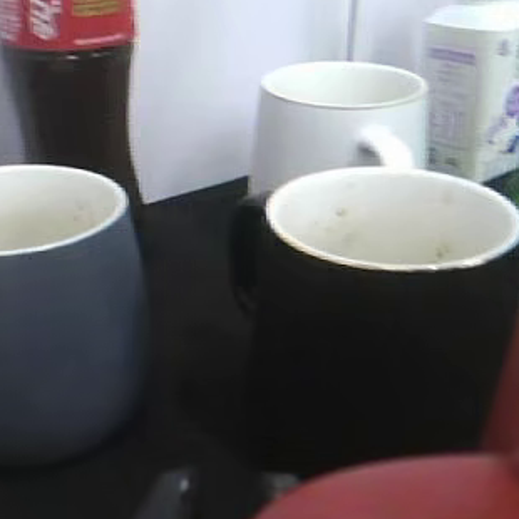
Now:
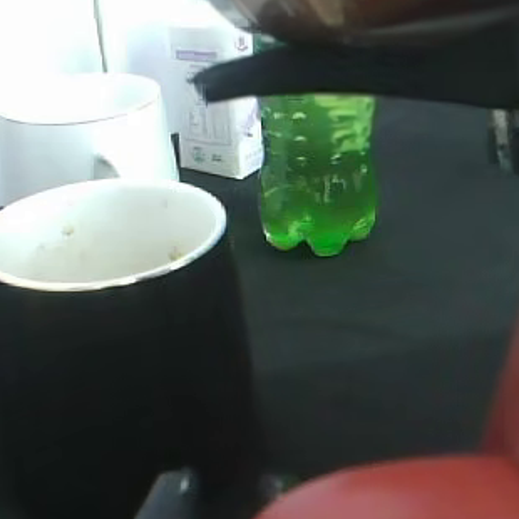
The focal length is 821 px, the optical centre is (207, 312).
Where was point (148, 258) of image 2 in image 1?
[416, 251]
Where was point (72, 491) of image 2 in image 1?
[325, 463]
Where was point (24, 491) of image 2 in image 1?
[271, 454]
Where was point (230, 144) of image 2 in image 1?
[468, 149]
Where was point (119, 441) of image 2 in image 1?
[384, 423]
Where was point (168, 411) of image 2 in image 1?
[437, 403]
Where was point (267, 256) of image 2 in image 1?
hidden
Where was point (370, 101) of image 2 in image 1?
out of view
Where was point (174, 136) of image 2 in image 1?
hidden
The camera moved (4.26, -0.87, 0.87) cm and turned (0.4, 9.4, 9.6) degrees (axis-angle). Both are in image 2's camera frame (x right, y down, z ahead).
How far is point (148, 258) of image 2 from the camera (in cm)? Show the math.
Same point in image 1: (416, 251)
Lens distortion: small
Without the rotation = (416, 251) rotated by (-0.4, -9.4, -9.6) degrees = (266, 236)
Shift in x = 266 - 148 = 118 px
Pixels from centre = 266 - 207 = 59 px
Depth = (focal length × move right - pixels from centre × move ahead) / shift = (821 × 4.26 - 59 × 0.87) / 118 = (3497.46 - 51.33) / 118 = 3446.13 / 118 = 29.2 cm
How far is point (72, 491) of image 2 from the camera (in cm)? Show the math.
Same point in image 1: (325, 463)
Lens distortion: small
Without the rotation = (325, 463) rotated by (-0.4, -9.4, -9.6) degrees = (214, 457)
Shift in x = 214 - 72 = 142 px
Pixels from centre = 214 - 207 = 7 px
Depth = (focal length × move right - pixels from centre × move ahead) / shift = (821 × 4.26 - 7 × 0.87) / 142 = (3497.46 - 6.09) / 142 = 3491.37 / 142 = 24.6 cm
